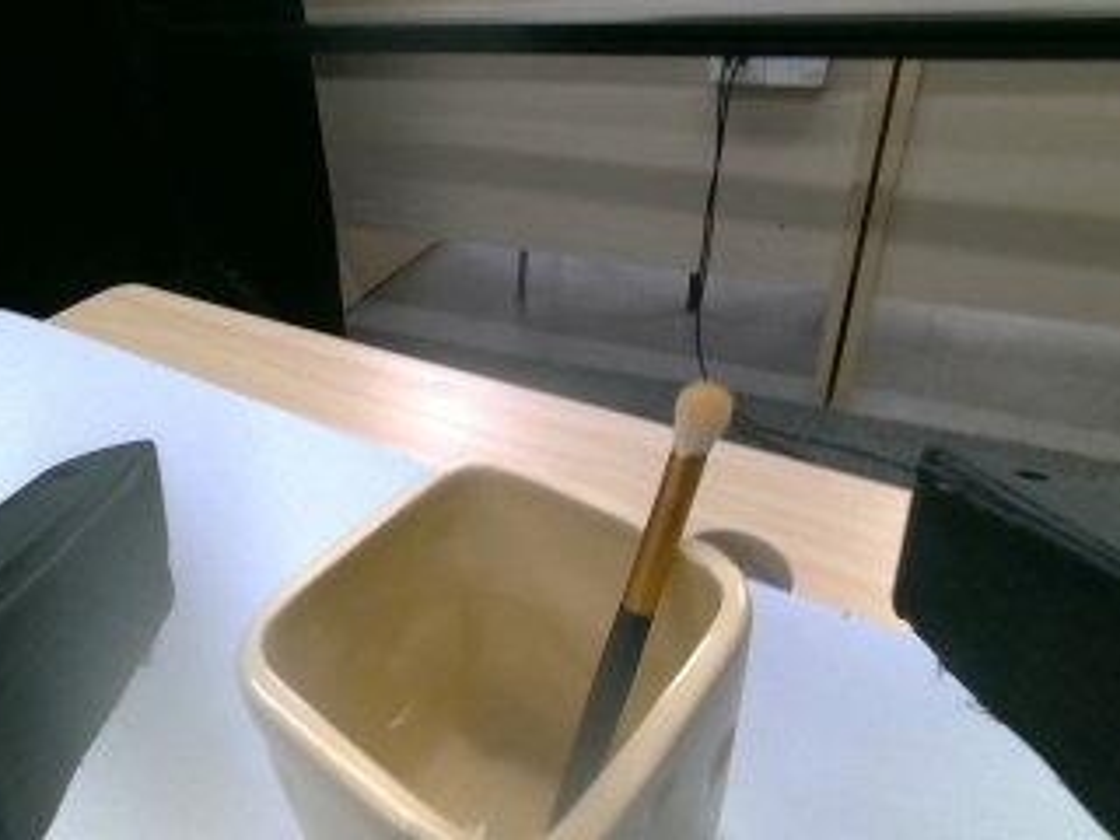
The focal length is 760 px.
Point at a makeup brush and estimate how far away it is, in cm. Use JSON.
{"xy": [705, 404], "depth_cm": 14.9}
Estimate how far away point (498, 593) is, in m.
0.208
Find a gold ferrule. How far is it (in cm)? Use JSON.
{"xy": [687, 463], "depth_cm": 15.2}
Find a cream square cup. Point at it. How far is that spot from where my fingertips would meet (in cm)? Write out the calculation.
Where the fingertips would meet: pixel (520, 462), depth ~ 11.2 cm
Cream square cup: pixel (421, 645), depth ~ 20.8 cm
Forward = object depth - fingertip depth = 20.8 - 11.2 = 9.6 cm
Right of the fingertips ~ -1.9 cm
Down from the fingertips ~ 5.6 cm
Total distance = sqrt(forward**2 + right**2 + down**2) = sqrt(9.6**2 + (-1.9)**2 + 5.6**2) = 11.3 cm
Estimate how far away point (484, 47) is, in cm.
99.4
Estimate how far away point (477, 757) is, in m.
0.231
